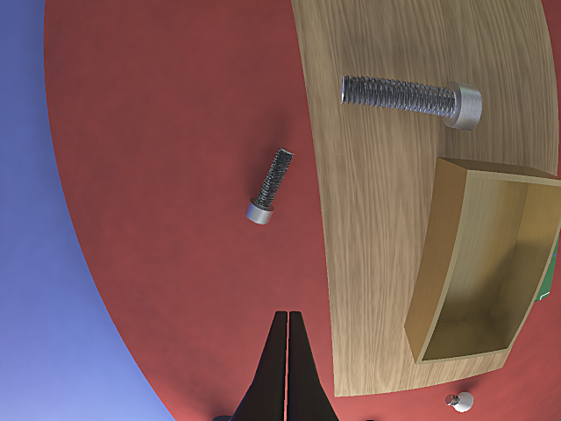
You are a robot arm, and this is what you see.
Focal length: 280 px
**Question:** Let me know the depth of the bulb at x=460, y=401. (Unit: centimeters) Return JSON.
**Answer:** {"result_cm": 23}

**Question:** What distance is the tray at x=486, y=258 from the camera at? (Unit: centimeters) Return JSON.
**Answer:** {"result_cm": 19}

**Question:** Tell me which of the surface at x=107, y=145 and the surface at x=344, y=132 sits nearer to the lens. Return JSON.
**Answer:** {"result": "surface at x=344, y=132"}

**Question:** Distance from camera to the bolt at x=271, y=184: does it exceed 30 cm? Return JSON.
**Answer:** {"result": false}

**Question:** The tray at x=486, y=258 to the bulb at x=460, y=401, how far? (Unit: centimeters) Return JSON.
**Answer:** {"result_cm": 20}

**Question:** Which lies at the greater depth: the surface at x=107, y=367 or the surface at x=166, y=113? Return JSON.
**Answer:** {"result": "surface at x=107, y=367"}

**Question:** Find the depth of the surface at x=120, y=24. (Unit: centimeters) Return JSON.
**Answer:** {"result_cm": 17}

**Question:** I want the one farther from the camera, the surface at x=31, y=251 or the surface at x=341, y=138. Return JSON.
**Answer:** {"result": "surface at x=31, y=251"}

